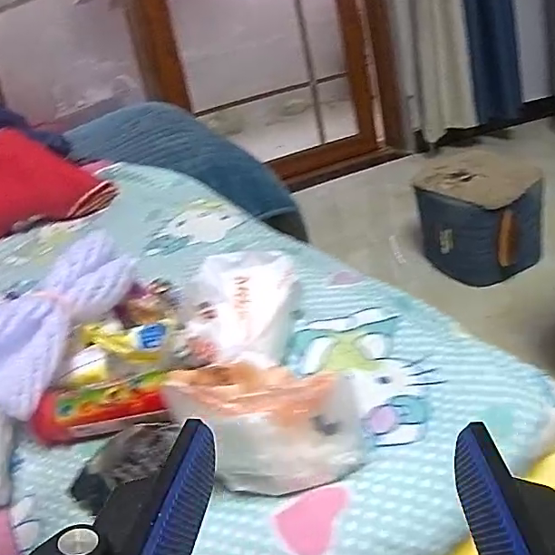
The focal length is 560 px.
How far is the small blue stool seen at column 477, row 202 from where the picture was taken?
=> Approximately 123.1 centimetres
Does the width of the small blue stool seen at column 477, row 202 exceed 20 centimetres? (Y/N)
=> Y
